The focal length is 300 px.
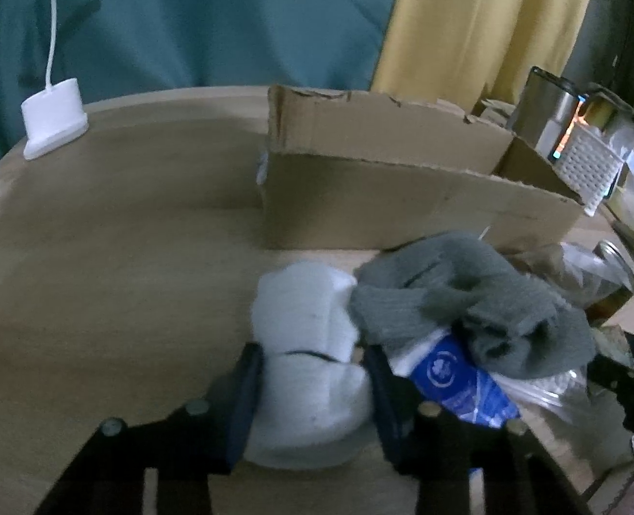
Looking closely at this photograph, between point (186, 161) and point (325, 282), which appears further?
point (186, 161)

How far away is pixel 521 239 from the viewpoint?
0.197 metres

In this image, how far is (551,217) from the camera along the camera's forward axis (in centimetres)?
17.8

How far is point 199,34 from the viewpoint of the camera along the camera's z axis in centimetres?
33.3

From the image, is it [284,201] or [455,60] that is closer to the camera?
[284,201]

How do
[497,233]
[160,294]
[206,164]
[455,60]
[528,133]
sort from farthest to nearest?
[455,60] → [528,133] → [206,164] → [497,233] → [160,294]

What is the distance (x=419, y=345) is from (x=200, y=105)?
1.280 feet

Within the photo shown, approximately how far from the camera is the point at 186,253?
0.169 metres

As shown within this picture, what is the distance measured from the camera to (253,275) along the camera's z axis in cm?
16.5

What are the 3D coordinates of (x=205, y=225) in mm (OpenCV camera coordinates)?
(-73, -22, 187)

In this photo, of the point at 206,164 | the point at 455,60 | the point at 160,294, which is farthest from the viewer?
the point at 455,60

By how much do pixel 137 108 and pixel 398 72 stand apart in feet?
1.399

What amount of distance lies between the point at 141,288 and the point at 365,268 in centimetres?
13.2

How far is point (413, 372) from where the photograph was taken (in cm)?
11.9

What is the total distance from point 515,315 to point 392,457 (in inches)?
2.85

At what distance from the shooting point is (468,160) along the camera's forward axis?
26.9 cm

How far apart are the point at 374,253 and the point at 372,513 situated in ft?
0.486

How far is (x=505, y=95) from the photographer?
493 mm

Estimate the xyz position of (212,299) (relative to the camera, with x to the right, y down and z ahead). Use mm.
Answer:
(-55, 22, 150)

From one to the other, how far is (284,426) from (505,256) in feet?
0.705

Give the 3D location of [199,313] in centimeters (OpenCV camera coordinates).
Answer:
(-6.1, 2.8, 14.3)

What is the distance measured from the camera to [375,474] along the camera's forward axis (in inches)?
3.96
